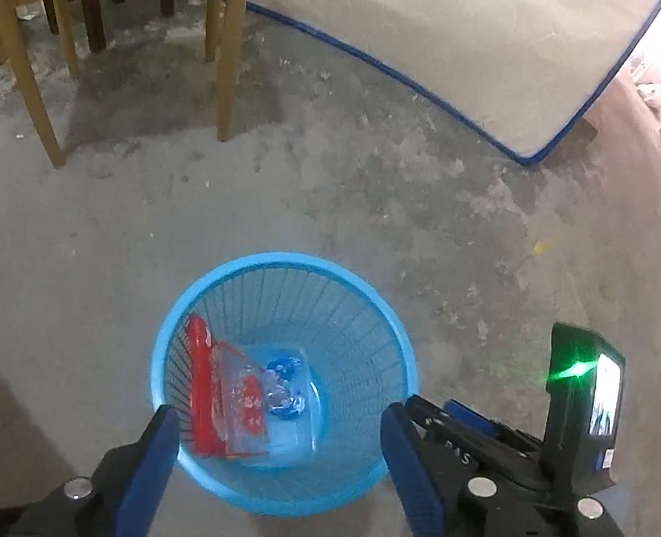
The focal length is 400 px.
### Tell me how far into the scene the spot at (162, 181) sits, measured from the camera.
The camera is 670 millimetres from the spot at (162, 181).

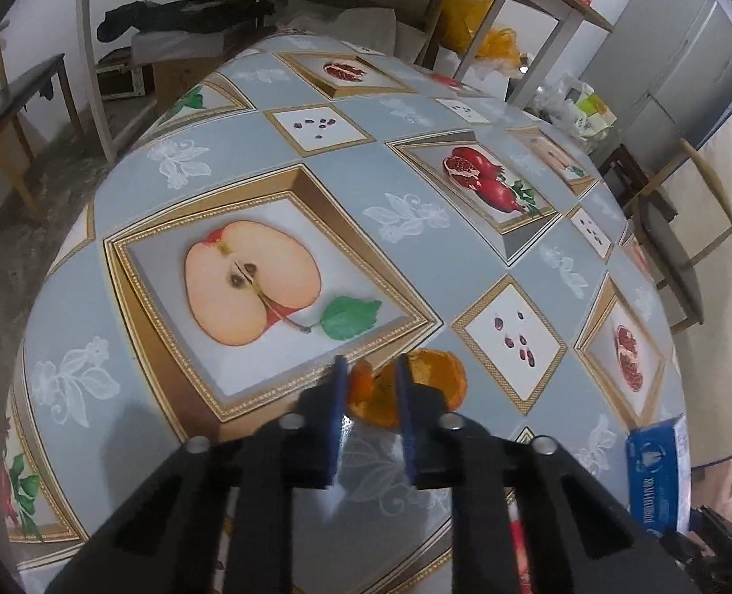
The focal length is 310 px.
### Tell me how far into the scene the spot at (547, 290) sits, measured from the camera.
The camera is 197 millimetres from the spot at (547, 290).

